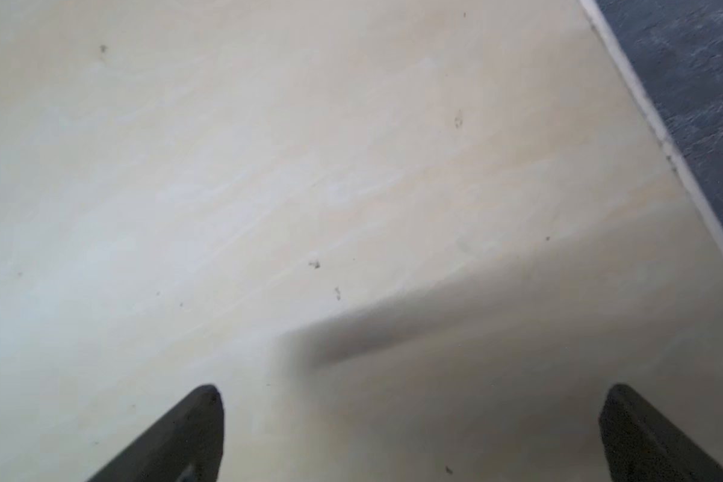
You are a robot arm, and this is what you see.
Aim at the pale plywood board at (254, 141) image vertical direction: up
forward distance from the gripper tips along the gripper's axis to the pale plywood board at (254, 141): 4.0cm
required lateral move for the pale plywood board at (254, 141): left
